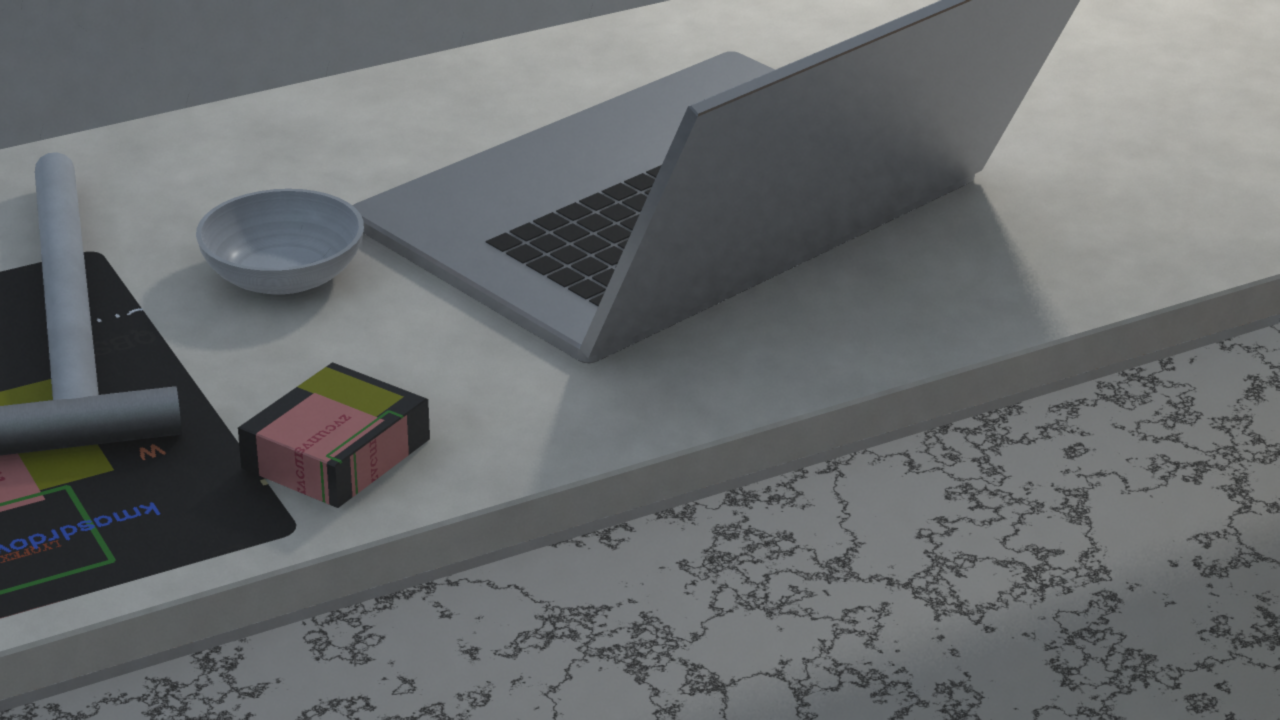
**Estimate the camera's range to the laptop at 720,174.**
1.54 meters

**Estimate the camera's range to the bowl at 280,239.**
1.74 meters

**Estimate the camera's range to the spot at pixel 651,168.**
1.80 meters

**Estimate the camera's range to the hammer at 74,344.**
1.60 meters

